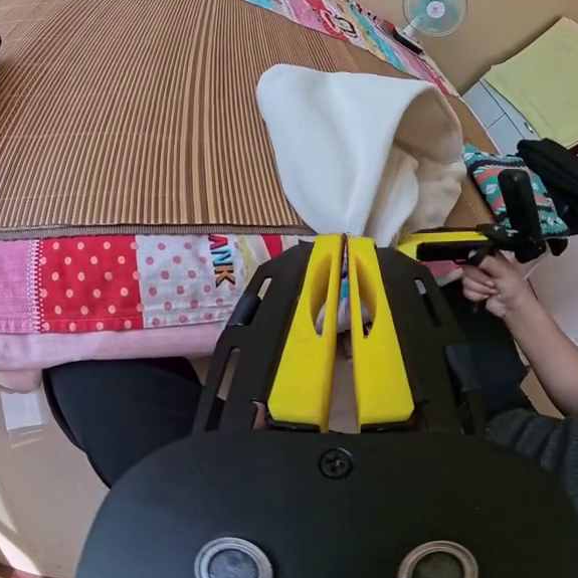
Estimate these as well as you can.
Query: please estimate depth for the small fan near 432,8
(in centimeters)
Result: around 104.0 centimeters
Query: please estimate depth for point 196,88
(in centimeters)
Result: around 50.8 centimeters
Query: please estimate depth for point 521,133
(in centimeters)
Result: around 163.6 centimeters
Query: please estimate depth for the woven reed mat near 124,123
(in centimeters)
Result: around 42.2 centimeters
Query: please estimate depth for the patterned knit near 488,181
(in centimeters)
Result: around 85.8 centimeters
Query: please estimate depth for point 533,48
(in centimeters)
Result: around 129.1 centimeters
